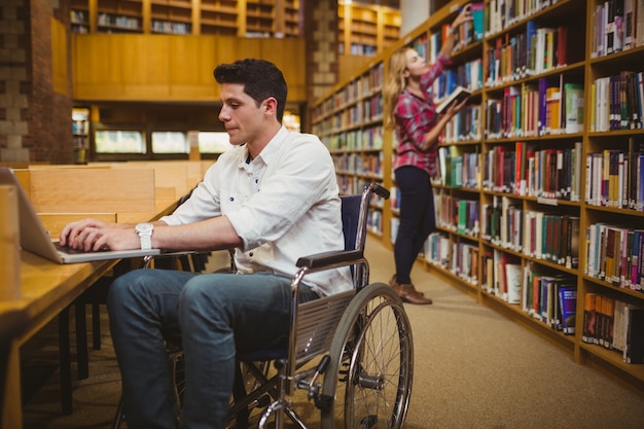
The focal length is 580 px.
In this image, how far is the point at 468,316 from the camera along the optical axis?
346 cm

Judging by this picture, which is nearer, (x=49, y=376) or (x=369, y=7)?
(x=49, y=376)

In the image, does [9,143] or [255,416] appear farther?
[9,143]

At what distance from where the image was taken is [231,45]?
1110cm

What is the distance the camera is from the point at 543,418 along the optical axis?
209 centimetres

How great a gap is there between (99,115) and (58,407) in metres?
11.0

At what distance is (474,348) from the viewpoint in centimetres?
288

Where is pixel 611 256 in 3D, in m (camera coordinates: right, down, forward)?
(1.22, 0.18, 2.45)

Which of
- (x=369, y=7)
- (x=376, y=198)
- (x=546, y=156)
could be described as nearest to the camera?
(x=546, y=156)

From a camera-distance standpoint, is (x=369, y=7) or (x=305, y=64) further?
(x=369, y=7)

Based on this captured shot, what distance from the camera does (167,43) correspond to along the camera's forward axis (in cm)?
1105

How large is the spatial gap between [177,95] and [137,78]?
789mm

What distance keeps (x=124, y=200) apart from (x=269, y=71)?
1.03 m

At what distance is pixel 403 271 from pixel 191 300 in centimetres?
254

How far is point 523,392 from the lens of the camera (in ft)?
7.64

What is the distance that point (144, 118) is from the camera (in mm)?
12305

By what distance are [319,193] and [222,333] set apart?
489mm

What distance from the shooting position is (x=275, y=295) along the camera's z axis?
140cm

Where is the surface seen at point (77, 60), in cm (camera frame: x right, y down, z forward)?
(-450, -284, 1073)

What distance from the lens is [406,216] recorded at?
365 cm

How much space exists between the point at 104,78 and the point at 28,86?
3602 mm

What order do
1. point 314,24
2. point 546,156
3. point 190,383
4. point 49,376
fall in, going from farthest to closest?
1. point 314,24
2. point 546,156
3. point 49,376
4. point 190,383

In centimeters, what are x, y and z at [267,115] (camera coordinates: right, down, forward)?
(-16, -29, 170)
